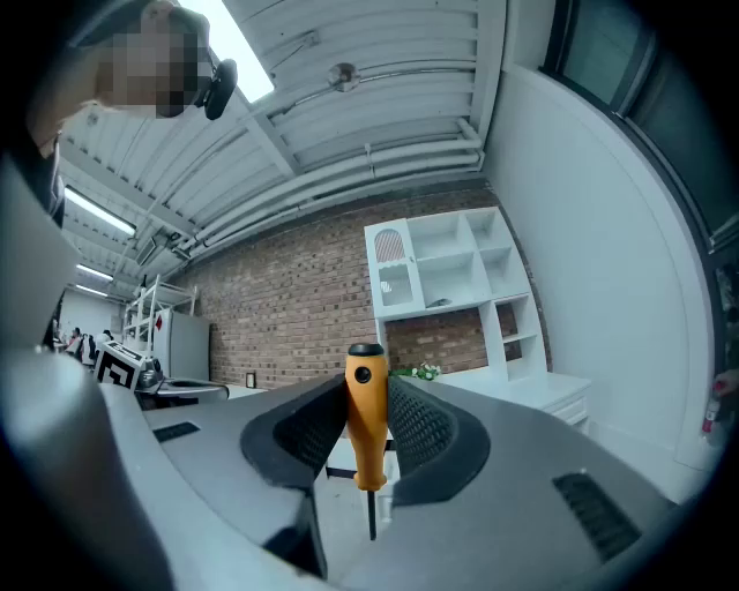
Q: Estimate the true distance between the surface at (x=427, y=263) and the orange-handled screwdriver at pixel (x=367, y=417).
A) 2.29m
B) 1.13m
A: B)
Q: Any idea how far the surface at (x=298, y=286) is from the surface at (x=286, y=171)?
A) 1.14m
B) 0.55m
A: A)
Q: Depth reading at the surface at (x=295, y=196)?
A) 2.23m
B) 1.54m
A: B)
Q: What is the true 3D distance from the surface at (x=255, y=323) to the surface at (x=295, y=196)?
A) 0.64m
B) 2.84m
C) 1.35m
A: C)
Q: Does the surface at (x=432, y=333) or the orange-handled screwdriver at pixel (x=367, y=417) sit farther from the camera?
A) the surface at (x=432, y=333)
B) the orange-handled screwdriver at pixel (x=367, y=417)
A: A)
Q: Give an estimate of the distance between the surface at (x=389, y=356) and the surface at (x=432, y=333).
A) 0.36m
B) 0.20m
A: A)
